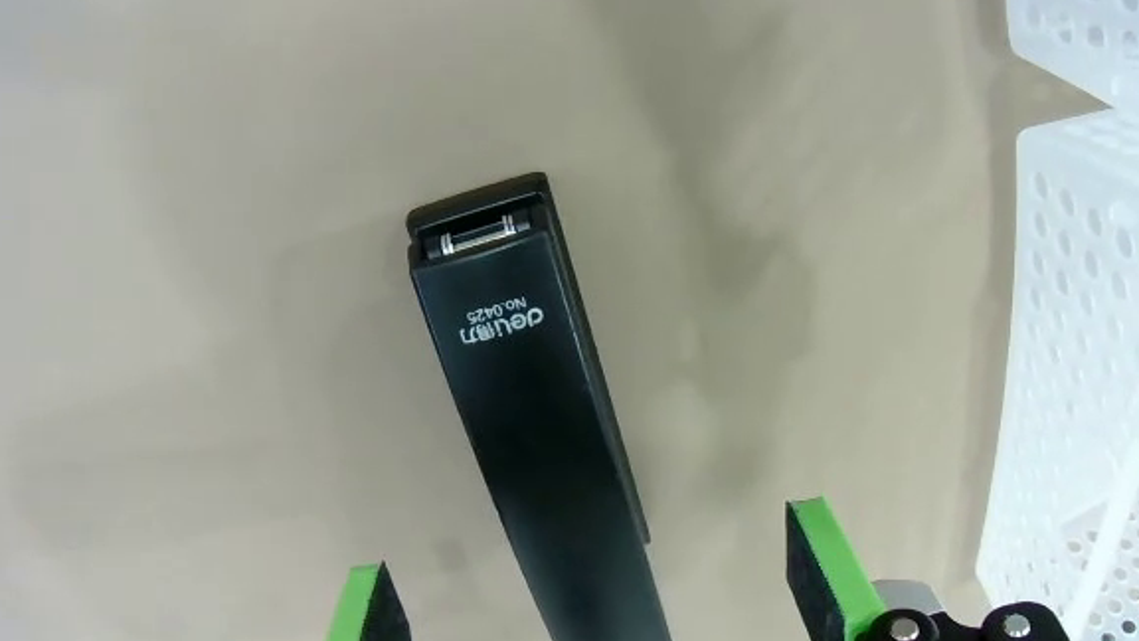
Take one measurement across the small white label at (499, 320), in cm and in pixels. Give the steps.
True size ≈ 1.6 cm
Edge pixels: (460, 330), (541, 310)
Apparent size = √((541 − 460)² + (330 − 310)²) = 83 px
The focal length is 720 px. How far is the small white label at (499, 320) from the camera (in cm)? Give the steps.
Depth = focal length × true size ÷ apparent size = 720 × 1.6 ÷ 83 = 13.9 cm
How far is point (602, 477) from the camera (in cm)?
14.5
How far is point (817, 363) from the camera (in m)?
0.194
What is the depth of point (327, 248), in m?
0.158
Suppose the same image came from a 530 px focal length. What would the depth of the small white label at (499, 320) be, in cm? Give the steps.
Depth = focal length × true size ÷ apparent size = 530 × 1.6 ÷ 83 = 10.2 cm
